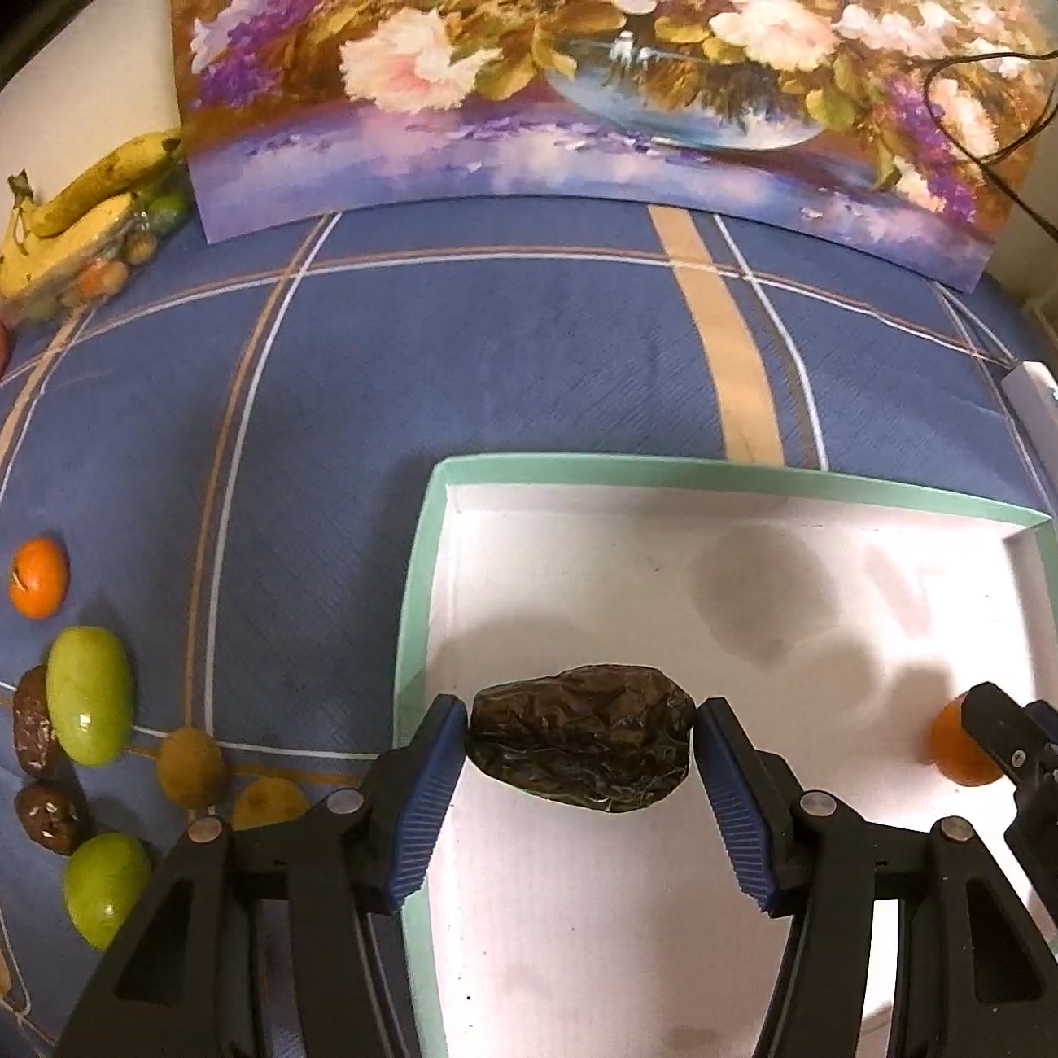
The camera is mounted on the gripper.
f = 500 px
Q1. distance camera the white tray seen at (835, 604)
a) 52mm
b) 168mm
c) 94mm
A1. b)

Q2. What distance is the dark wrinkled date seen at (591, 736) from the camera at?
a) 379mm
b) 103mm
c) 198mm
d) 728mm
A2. b)

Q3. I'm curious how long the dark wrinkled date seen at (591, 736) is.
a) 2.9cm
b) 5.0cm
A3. b)

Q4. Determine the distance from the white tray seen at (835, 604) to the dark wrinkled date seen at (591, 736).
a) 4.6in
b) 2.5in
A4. a)

